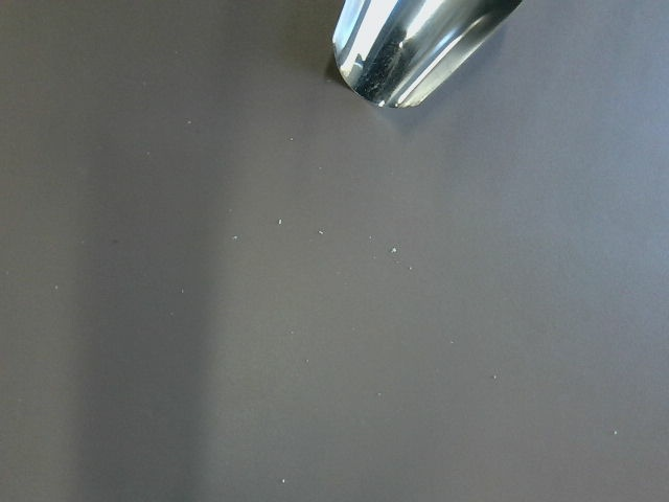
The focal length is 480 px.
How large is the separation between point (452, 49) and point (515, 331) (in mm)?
199

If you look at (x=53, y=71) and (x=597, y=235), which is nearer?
(x=53, y=71)

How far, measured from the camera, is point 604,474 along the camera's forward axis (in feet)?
1.24

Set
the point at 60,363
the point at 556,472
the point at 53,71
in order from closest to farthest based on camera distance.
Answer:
1. the point at 53,71
2. the point at 60,363
3. the point at 556,472

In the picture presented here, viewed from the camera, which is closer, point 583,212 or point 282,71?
point 282,71

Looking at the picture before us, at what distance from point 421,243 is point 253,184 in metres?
0.12

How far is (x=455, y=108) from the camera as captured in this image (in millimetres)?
325

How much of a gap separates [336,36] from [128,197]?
169 mm

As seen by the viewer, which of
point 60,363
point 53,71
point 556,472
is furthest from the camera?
point 556,472

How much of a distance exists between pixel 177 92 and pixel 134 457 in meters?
0.26

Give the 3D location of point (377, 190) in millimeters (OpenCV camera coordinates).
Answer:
(29, -40, 329)

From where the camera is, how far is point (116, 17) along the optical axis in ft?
0.99

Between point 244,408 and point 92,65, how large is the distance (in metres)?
0.25

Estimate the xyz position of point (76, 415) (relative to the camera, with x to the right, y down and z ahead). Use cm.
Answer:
(-18.2, 11.7, 34.0)

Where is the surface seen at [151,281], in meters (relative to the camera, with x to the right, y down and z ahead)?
(-0.125, 0.022, 0.328)

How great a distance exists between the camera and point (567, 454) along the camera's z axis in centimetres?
37.1

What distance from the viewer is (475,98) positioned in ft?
1.06

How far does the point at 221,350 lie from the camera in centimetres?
33.9

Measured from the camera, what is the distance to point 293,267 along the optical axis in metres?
0.33

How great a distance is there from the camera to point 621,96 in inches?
13.00

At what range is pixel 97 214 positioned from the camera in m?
0.32

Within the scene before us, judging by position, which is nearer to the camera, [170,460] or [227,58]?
[227,58]

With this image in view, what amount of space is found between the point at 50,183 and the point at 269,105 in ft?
0.49
